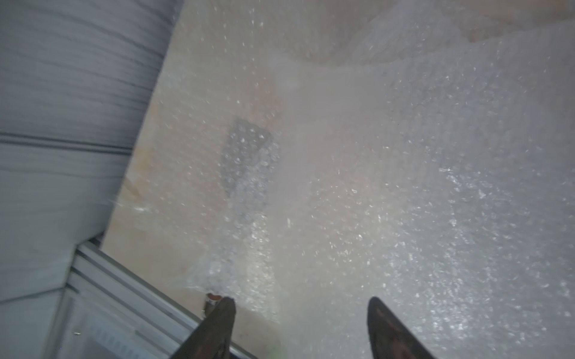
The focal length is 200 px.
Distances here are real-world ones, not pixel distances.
Input: Now find how far point (507, 181) is from point (256, 221). Tell me briefly.
Output: About 23.9 centimetres, straight-line.
Input: I'd like the distance from the camera to point (451, 196). Tell me briefly.
Output: Looks like 18.9 centimetres.
Input: How far from the camera would you say point (95, 158) is? Tell me briefly.
Output: Maybe 22.3 centimetres.
Input: how far is point (469, 180) from point (95, 158) in real life
Tell me briefly.
Output: Looks like 38.4 centimetres.
Input: 10 centimetres — is point (469, 180) closer than that to the camera? Reply YES or NO.
Output: NO
Input: What is the depth value of point (256, 221)? Tell me briefly.
Output: Somewhere near 22.1 centimetres.
